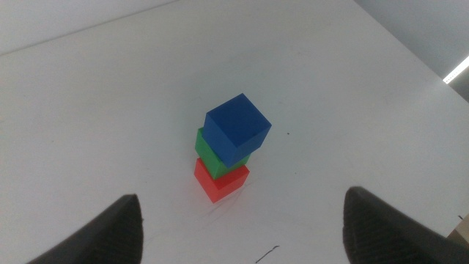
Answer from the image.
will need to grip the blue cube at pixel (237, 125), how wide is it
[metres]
Around 0.066 m across.
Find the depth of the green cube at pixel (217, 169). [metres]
Looks like 0.386 m.
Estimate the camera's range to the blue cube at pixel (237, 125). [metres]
The camera is 0.343 m from the blue cube at pixel (237, 125).
